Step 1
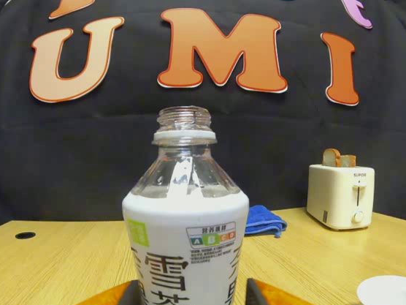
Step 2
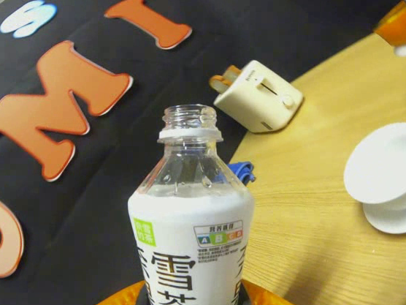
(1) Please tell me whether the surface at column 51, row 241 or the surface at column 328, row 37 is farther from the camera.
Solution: the surface at column 328, row 37
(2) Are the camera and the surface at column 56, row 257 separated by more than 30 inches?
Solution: no
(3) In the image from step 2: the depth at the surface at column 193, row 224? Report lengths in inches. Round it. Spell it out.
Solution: three inches
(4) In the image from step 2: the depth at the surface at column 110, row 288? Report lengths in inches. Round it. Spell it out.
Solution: twenty inches
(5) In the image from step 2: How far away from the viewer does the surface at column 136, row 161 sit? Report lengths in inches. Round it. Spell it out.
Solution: twenty-five inches
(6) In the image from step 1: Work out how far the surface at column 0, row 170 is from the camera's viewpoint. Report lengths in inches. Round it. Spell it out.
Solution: twenty-one inches
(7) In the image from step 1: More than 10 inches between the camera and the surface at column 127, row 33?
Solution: yes
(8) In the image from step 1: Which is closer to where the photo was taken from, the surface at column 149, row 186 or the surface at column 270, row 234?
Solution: the surface at column 149, row 186
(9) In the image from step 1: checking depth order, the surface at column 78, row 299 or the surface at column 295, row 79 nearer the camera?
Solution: the surface at column 78, row 299
